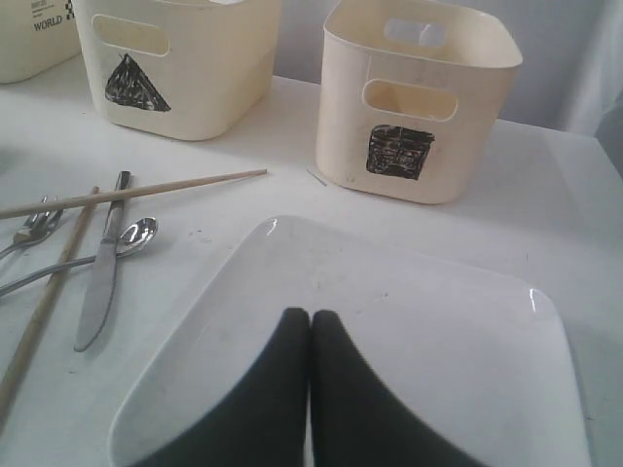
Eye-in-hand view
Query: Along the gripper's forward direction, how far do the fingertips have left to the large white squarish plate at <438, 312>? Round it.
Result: The large white squarish plate at <438, 312>: 8in.
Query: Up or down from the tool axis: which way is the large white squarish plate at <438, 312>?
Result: Move down.
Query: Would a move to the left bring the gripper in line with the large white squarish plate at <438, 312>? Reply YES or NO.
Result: NO.
